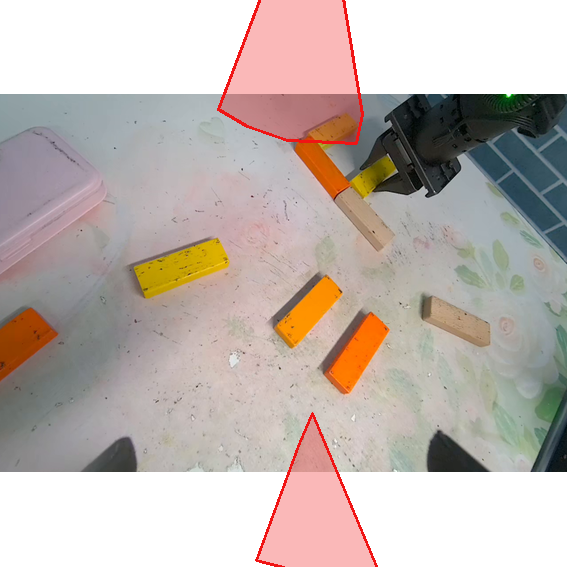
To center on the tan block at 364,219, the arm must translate right.
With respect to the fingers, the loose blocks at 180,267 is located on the left.
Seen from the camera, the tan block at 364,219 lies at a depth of 38 centimeters.
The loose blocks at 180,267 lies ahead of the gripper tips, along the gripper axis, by 21 centimeters.
